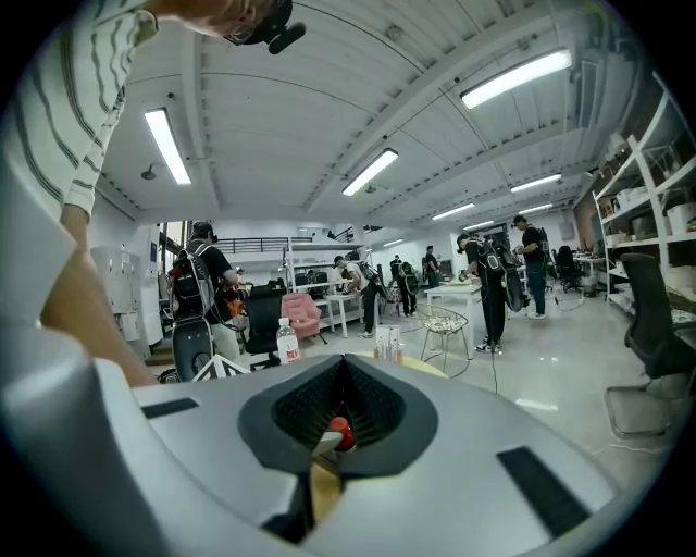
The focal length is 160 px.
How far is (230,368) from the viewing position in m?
0.140

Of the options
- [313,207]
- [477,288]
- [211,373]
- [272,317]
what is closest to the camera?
[211,373]

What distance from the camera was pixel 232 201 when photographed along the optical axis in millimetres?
2772

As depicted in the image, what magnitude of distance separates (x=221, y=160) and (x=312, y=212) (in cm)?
230.6

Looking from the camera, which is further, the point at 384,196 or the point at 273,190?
the point at 384,196

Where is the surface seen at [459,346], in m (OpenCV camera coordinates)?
(1.435, 0.916, 1.773)

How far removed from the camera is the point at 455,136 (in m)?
1.688

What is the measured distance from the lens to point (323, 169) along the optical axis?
236.7 cm

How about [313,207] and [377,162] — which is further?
[313,207]

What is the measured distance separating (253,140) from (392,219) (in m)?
3.945

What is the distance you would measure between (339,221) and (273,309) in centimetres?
282.7

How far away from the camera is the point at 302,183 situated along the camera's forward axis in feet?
8.912

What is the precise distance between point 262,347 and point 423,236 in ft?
16.120

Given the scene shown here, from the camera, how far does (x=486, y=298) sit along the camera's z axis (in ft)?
4.730

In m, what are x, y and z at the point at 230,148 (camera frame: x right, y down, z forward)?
(-1.506, -1.624, 1.517)

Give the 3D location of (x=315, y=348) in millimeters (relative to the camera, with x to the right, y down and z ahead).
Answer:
(-499, 1159, 2435)

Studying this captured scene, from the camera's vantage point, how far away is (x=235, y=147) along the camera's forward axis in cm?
153.2

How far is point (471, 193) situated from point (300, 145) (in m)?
4.162

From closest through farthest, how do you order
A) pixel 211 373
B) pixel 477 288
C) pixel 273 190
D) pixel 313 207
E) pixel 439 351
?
pixel 211 373 → pixel 477 288 → pixel 439 351 → pixel 273 190 → pixel 313 207

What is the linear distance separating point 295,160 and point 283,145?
0.359 metres

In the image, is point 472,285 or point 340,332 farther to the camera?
point 340,332

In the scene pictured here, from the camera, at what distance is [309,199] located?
10.992 ft

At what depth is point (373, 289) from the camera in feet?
9.351
